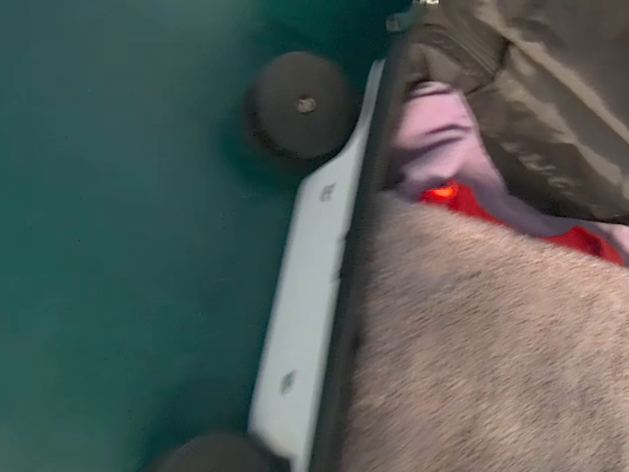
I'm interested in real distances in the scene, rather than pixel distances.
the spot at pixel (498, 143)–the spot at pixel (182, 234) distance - 23 centimeters
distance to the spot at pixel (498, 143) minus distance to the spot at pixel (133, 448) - 8 centimeters
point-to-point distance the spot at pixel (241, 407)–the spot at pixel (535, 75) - 27 centimeters
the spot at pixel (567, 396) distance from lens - 28 centimeters
